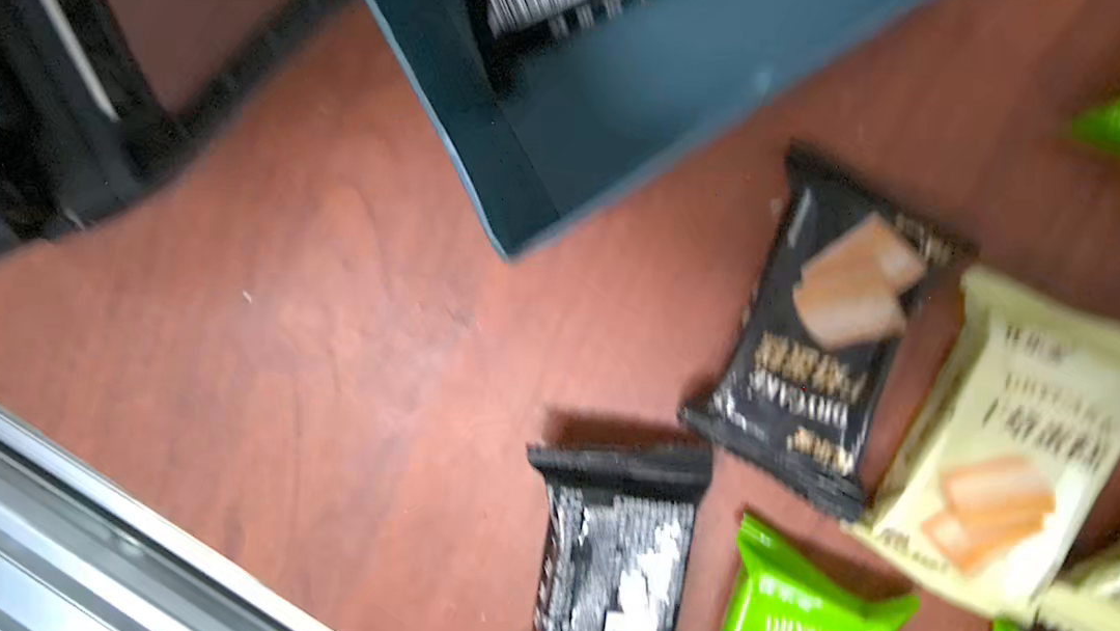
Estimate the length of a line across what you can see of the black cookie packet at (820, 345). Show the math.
Physical size ~ 7.5 cm
Edges: (767, 469), (883, 198)
Apparent size = sqrt((883 - 767)**2 + (469 - 198)**2) = 295 px
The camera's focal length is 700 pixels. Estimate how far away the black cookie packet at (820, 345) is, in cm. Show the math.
Depth = focal length * physical size / apparent size = 700 * 7.5 / 295 = 17.8 cm
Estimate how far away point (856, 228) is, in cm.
18.1
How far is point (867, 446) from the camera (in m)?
0.199
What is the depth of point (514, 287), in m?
0.220
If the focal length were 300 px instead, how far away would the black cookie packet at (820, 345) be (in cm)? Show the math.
Depth = focal length * physical size / apparent size = 300 * 7.5 / 295 = 7.6 cm
